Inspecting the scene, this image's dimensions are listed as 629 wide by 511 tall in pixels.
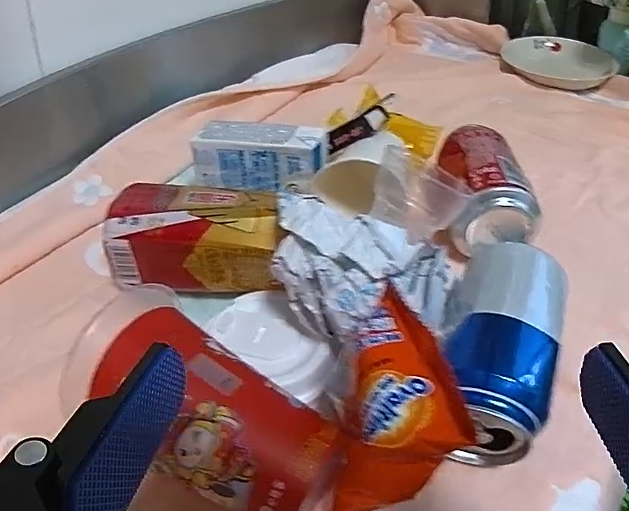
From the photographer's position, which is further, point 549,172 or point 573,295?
point 549,172

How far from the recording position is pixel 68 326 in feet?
1.035

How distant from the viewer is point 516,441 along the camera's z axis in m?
0.200

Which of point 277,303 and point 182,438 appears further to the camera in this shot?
point 277,303

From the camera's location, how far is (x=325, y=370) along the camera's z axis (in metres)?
0.269

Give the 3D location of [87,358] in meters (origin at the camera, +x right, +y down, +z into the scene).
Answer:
(-0.100, 0.046, 0.197)

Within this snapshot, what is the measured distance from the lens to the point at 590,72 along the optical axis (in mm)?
605

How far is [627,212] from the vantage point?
0.368 meters

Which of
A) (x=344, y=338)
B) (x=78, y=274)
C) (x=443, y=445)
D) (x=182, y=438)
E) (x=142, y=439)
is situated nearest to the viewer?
(x=142, y=439)

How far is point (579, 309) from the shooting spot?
295 millimetres

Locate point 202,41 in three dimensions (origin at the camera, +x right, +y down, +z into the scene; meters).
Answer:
(-0.135, -0.242, 0.522)

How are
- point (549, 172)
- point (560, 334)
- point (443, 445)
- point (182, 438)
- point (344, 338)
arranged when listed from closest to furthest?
point (443, 445), point (182, 438), point (560, 334), point (344, 338), point (549, 172)

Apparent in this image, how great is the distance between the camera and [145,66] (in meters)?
0.480

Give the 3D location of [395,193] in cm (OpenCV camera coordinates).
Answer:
(5.5, -4.2, 33.1)

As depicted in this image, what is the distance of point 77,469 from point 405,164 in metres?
0.330

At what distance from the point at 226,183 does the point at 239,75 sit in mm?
247

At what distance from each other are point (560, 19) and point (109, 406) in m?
0.873

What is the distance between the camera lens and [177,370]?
0.115 m

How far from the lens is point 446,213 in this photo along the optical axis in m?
0.307

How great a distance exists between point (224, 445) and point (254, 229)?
0.467 feet

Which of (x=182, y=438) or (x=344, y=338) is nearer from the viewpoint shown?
(x=182, y=438)

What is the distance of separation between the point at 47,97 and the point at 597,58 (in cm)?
73.0

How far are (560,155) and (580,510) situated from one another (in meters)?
0.362
